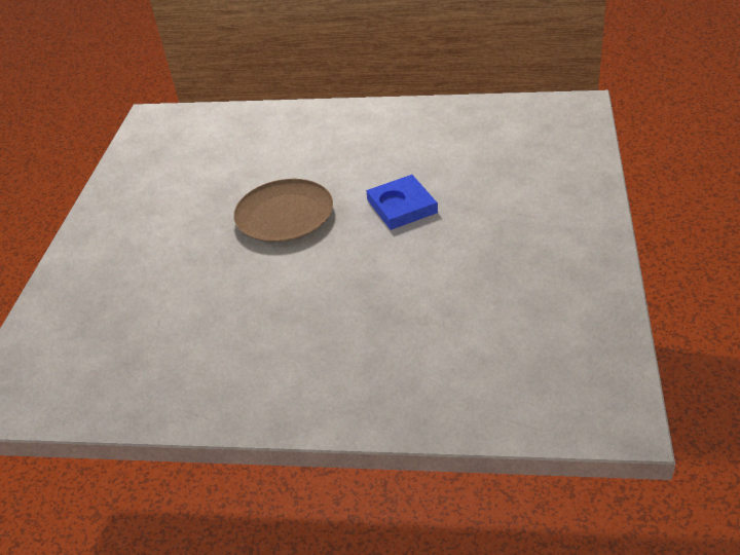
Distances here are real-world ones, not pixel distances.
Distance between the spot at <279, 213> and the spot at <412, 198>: 0.191 m
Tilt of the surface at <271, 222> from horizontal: 0 deg
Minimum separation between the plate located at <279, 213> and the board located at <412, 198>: 0.049 m
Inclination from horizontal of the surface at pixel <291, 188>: 25 deg
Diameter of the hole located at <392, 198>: 0.036 m
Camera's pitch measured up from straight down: 48 deg
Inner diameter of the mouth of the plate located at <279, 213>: 0.137 m
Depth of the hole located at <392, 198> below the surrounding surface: 0.008 m
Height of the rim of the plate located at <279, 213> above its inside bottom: 0.013 m
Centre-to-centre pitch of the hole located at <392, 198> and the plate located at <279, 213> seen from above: 0.153 m
